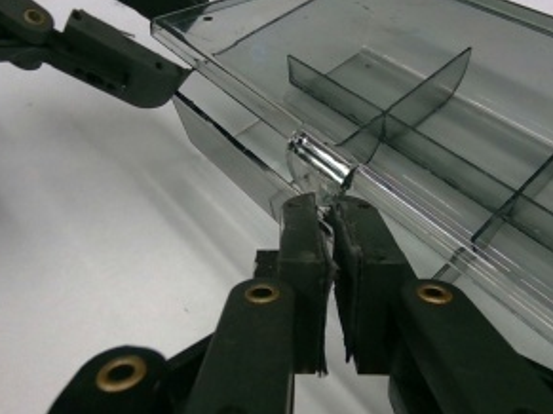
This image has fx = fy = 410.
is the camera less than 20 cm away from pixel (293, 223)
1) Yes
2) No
1
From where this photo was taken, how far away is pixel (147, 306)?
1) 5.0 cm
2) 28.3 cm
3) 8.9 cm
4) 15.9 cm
4
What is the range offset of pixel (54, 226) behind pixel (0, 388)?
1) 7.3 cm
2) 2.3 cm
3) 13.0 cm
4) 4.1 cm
4
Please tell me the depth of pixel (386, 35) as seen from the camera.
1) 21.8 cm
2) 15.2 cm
1
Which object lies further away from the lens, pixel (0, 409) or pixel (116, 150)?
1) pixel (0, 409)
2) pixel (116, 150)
2
